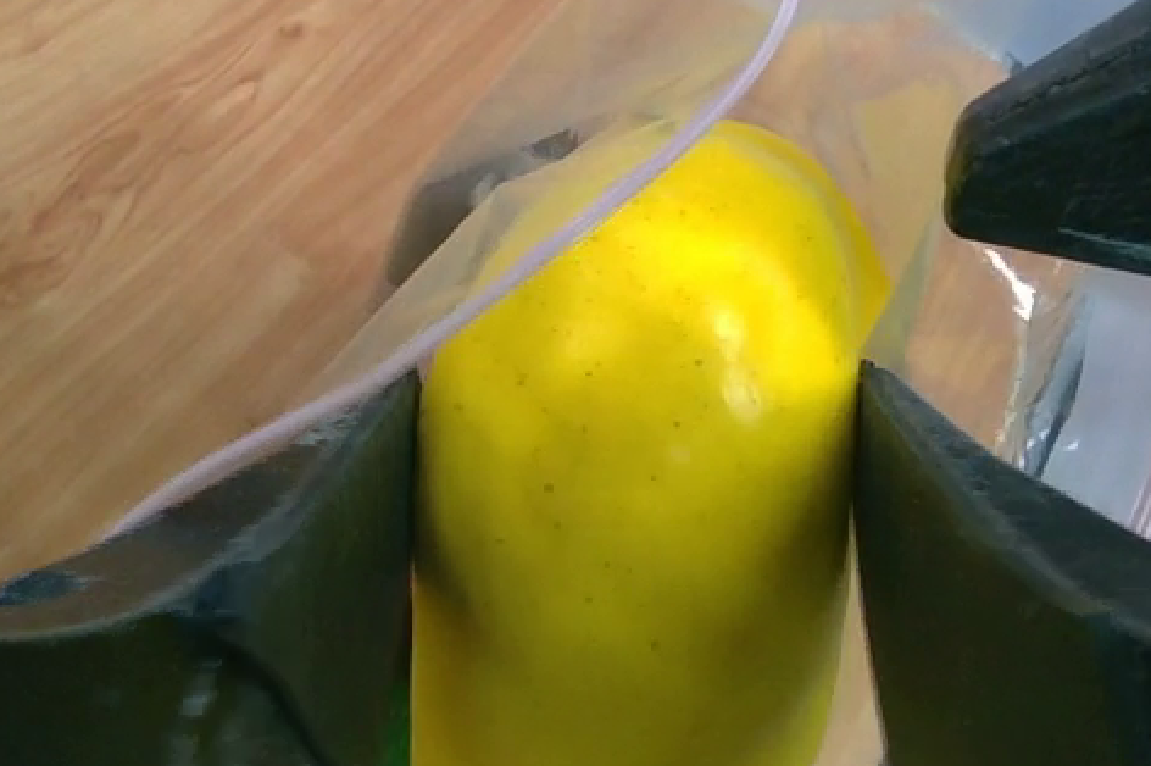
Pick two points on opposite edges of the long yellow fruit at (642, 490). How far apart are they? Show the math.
Real size ≈ 5.3 cm
Endpoints: (424, 461), (847, 518)
Apparent size = √((847 − 424)² + (518 − 461)²) = 427 px
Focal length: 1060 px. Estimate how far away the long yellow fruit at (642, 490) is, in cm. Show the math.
Depth = focal length × real size / apparent size = 1060 × 5.3 / 427 = 13.2 cm
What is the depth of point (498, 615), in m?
0.12
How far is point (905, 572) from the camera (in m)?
0.12
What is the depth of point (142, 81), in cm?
42.1
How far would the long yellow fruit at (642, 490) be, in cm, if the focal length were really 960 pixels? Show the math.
Depth = focal length × real size / apparent size = 960 × 5.3 / 427 = 11.9 cm
